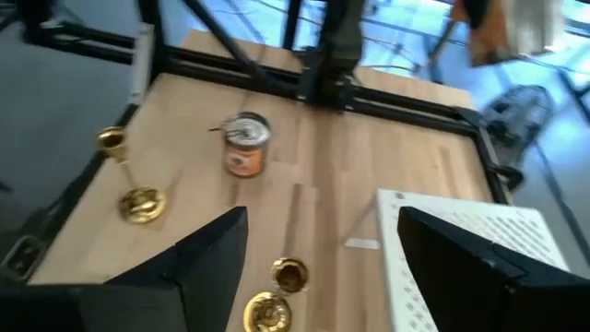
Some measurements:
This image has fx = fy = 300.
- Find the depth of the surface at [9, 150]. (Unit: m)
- 1.363 m.
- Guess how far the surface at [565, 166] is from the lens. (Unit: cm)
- 206.8 cm.
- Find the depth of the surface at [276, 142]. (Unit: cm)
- 58.8 cm.
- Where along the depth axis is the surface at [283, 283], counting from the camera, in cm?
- 25.1 cm.
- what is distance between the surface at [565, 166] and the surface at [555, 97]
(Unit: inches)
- 34.4 in.
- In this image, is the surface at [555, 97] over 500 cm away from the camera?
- No.
